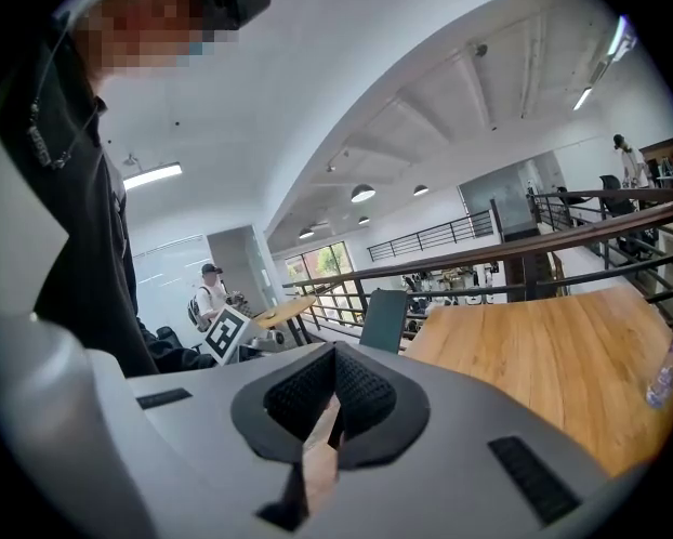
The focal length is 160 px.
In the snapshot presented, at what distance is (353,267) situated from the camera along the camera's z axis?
6425 mm

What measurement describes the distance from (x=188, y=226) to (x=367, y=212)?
5.54 m

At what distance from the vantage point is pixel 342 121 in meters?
0.85

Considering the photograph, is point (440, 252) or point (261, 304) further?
point (440, 252)

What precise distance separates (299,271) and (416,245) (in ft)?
13.40

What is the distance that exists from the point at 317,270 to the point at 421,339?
5.36 metres

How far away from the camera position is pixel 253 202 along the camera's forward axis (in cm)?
239.9

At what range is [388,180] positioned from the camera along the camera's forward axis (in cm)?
461.4

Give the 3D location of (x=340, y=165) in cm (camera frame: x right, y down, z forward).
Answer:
(8.5, -234.6, 331.1)

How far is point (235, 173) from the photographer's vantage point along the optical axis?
88.01 inches

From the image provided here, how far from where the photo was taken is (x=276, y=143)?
4.933 feet

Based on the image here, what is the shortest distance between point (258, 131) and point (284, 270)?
151.80 inches

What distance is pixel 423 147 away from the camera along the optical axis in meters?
3.35

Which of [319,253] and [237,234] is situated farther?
[319,253]

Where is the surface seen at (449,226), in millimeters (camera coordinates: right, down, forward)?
(3448, -1293, 4341)

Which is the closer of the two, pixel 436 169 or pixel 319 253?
pixel 436 169

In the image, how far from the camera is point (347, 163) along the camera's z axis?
3355 mm

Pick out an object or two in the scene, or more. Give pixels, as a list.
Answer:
- wooden table (543, 350)
